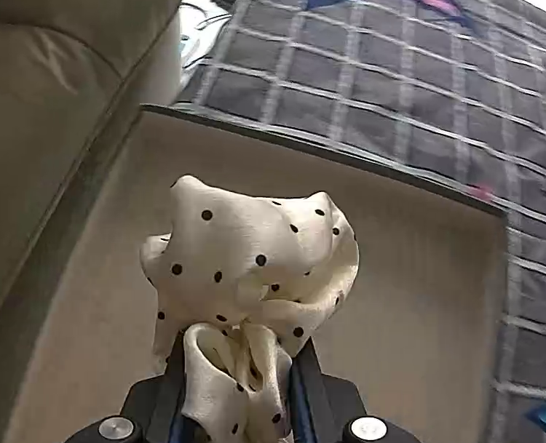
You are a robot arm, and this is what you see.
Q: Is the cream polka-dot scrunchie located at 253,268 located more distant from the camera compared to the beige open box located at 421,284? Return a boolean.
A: false
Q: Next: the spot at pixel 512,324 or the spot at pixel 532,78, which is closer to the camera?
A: the spot at pixel 512,324
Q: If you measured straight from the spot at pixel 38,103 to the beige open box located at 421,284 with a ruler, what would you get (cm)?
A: 36.2cm
